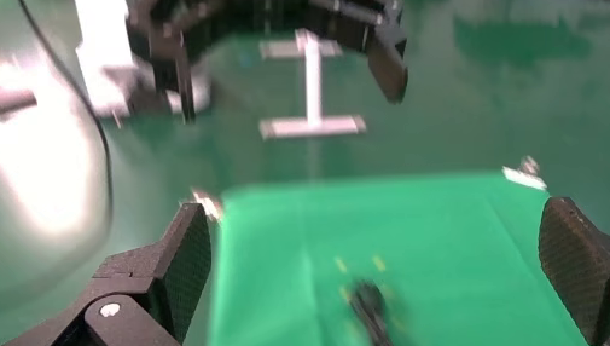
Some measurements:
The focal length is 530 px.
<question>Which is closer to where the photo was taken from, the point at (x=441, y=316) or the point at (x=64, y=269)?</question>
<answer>point at (x=441, y=316)</answer>
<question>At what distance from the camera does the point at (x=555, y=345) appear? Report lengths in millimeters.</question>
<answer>667</answer>
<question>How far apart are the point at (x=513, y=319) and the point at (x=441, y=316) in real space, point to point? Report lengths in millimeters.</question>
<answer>100</answer>
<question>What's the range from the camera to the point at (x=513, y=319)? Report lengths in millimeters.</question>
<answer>709</answer>
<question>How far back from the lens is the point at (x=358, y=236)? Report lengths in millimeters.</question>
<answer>876</answer>
